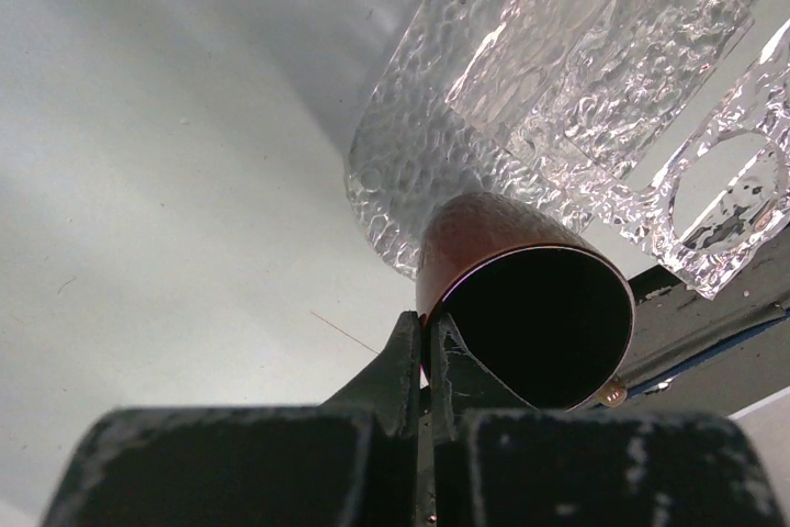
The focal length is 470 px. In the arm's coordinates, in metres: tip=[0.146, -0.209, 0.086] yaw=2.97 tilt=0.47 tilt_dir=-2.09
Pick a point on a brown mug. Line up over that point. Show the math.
Brown mug: at (538, 318)
Going straight down, the gripper lands at: (404, 236)
Error right in the picture ≈ 0.043 m
Error up in the picture ≈ -0.013 m
Picture right, in the arm's axes = (cos(yaw), sin(yaw)) = (cos(2.97), sin(2.97)) = (-0.985, 0.171)
Picture up, in the arm's axes = (-sin(yaw), cos(yaw)) = (-0.171, -0.985)
Move = error right × picture right + error up × picture up = 0.043 × (-0.985, 0.171) + (-0.013) × (-0.171, -0.985) = (-0.040, 0.020) m
New position = tip + move = (0.146, -0.209) + (-0.040, 0.020) = (0.106, -0.189) m
Length of the move = √((-0.040)² + 0.020²) = 0.045 m
Already lined up (within 0.02 m)? 0.045 ≥ 0.02, so no
